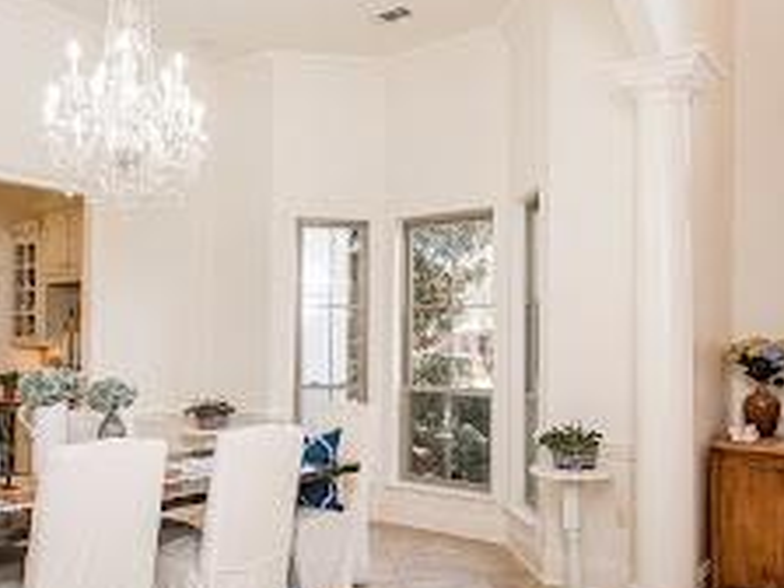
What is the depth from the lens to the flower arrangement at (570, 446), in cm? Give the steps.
Edges: (536, 440), (602, 440)
Actual size across the line of sight: about 32.9 cm
Apparent size = 602 - 536 = 66 px
Focal length: about 800 px
Depth = focal length * actual size / apparent size = 800 * 32.9 / 66 = 398.8 cm
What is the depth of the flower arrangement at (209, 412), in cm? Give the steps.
Edges: (186, 418), (234, 408)
Actual size across the line of sight: about 35.0 cm
Apparent size = sqrt((234 - 186)^2 + (418 - 408)^2) = 49 px
Depth = focal length * actual size / apparent size = 800 * 35.0 / 49 = 571.4 cm
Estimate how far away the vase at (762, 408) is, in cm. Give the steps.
Edges: (763, 383), (763, 439)
Actual size across the line of sight: about 28.8 cm
Apparent size = 439 - 383 = 56 px
Depth = focal length * actual size / apparent size = 800 * 28.8 / 56 = 411.4 cm
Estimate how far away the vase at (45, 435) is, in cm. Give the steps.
Edges: (37, 406), (37, 477)
Actual size across the line of sight: about 27.5 cm
Apparent size = 477 - 406 = 71 px
Depth = focal length * actual size / apparent size = 800 * 27.5 / 71 = 309.9 cm
